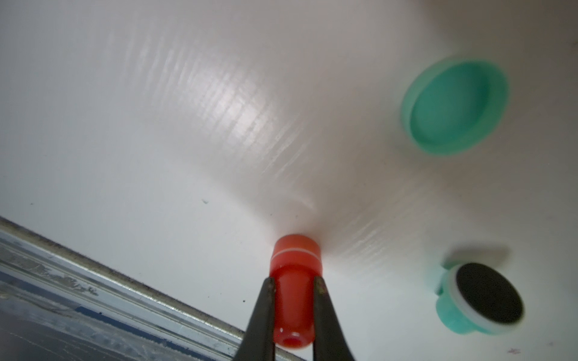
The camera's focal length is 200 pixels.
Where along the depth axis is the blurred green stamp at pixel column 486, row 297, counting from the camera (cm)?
Approximately 8.6 centimetres.
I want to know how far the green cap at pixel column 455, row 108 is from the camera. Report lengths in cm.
Approximately 6.3 centimetres.
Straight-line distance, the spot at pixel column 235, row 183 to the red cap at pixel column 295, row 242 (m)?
Approximately 0.037 metres.
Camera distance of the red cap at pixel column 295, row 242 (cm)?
Approximately 9.5 centimetres.
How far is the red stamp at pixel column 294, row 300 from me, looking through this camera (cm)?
Approximately 7.6 centimetres.
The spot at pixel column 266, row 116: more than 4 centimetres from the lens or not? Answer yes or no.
Yes.
